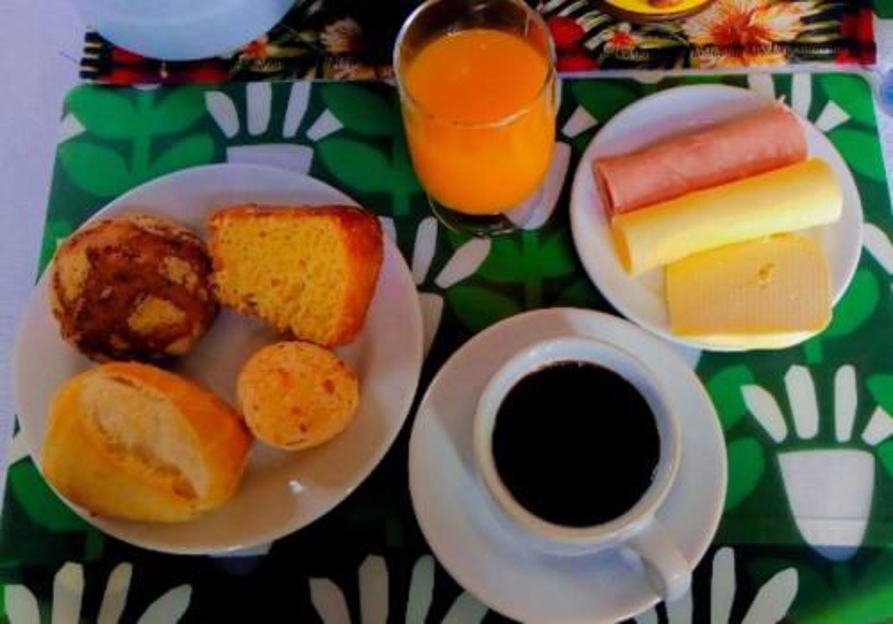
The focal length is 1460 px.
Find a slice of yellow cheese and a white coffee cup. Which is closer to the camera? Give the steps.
Slice of yellow cheese: at (727, 215), depth ~ 68.2 cm
White coffee cup: at (633, 519), depth ~ 59.7 cm
Comparison: 59.7 < 68.2
Answer: white coffee cup
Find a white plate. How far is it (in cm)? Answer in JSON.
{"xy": [222, 358], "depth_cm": 69.6}
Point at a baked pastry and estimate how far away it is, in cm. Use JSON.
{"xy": [143, 444], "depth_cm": 63.5}
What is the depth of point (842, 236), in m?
0.691
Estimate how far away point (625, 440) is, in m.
0.624
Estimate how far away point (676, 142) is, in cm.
71.0
